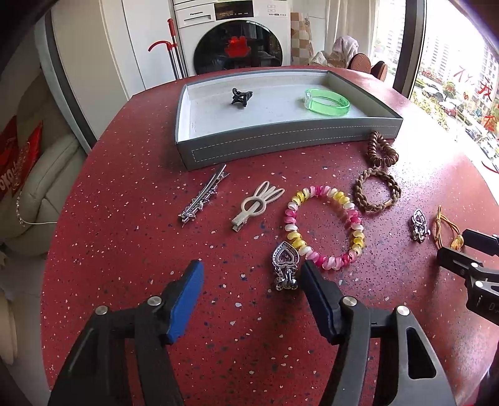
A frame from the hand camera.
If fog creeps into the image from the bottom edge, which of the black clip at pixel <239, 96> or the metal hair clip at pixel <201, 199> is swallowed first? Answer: the metal hair clip
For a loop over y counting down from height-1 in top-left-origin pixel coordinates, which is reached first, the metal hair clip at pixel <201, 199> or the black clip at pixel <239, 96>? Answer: the metal hair clip
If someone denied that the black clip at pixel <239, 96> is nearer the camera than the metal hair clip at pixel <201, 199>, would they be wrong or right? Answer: right
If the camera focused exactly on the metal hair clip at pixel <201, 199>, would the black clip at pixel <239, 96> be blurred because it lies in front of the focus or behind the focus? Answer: behind the focus
